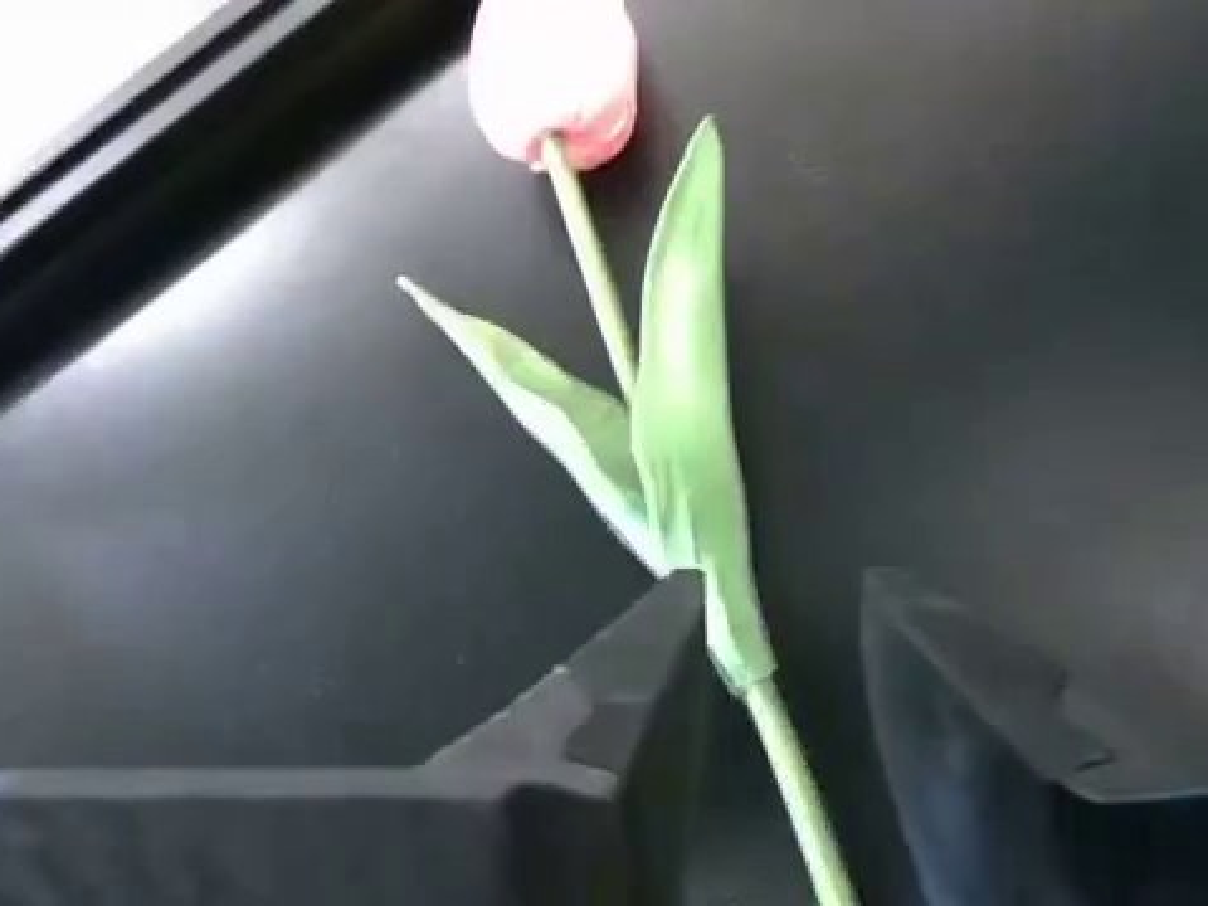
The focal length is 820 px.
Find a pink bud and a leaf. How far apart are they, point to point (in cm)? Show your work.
Pink bud: pixel (552, 66), depth ≈ 16.1 cm
Leaf: pixel (575, 419), depth ≈ 15.6 cm
Offset in the image plane ≈ 7.0 cm
Depth offset = 16.1 - 15.6 = 0.5 cm
Straight-line distance = √(offset in the image plane² + depth offset²) = √(7.0² + 0.5²) = 7.0 cm
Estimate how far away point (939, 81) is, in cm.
17.9
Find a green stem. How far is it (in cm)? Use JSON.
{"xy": [564, 179], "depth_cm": 16.8}
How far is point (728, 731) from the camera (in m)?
0.15
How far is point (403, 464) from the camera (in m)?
0.18
